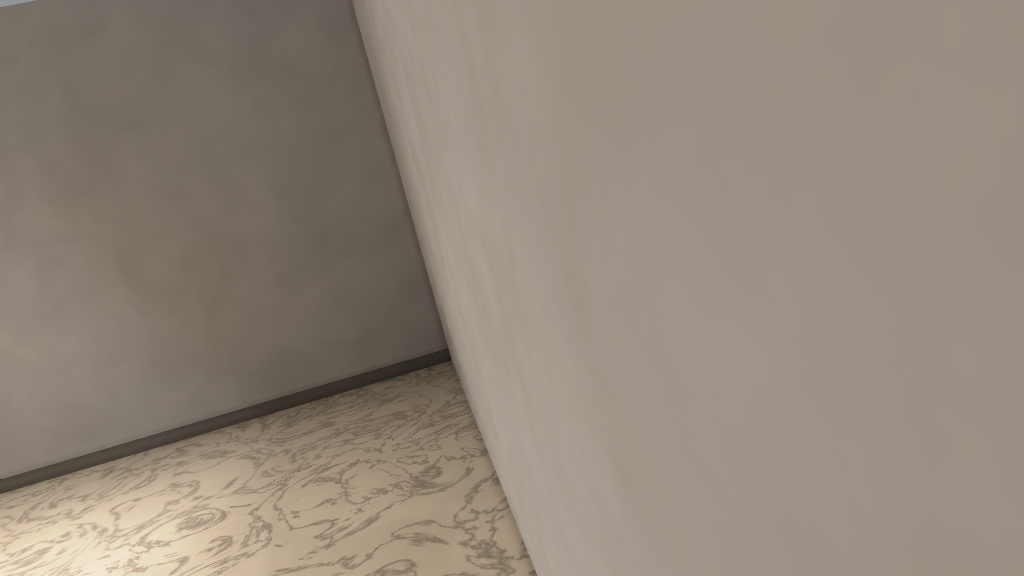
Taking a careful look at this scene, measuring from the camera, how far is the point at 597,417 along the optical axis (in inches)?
19.92

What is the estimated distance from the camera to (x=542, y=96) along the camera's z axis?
0.407m

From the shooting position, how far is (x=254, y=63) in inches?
144.71

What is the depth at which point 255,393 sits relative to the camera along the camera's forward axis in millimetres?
3920

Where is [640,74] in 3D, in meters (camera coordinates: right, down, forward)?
(0.052, -0.086, 0.260)

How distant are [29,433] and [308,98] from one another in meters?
2.517

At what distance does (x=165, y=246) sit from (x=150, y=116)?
731 mm

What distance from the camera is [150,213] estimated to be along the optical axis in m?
3.678

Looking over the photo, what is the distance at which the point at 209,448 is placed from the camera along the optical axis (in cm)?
357.4

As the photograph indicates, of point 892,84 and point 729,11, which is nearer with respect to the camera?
point 892,84

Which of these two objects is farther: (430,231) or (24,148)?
(24,148)

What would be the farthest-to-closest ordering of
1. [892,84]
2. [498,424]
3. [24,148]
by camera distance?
[24,148] > [498,424] > [892,84]

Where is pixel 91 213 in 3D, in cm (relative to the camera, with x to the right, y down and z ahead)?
(-236.7, -41.9, 362.1)

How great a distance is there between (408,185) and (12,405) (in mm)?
2700

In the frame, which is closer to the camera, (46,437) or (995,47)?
(995,47)

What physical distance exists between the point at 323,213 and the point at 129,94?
1.212 metres

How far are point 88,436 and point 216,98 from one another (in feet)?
6.928

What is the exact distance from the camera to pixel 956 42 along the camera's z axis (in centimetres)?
12.2

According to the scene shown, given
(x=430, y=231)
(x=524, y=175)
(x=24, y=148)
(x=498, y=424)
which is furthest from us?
(x=24, y=148)

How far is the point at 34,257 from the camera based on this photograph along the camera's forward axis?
11.800ft

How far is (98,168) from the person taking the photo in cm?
359.8

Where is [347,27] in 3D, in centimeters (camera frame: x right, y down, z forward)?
(-95.7, -151.6, 374.3)

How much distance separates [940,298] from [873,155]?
0.036 m
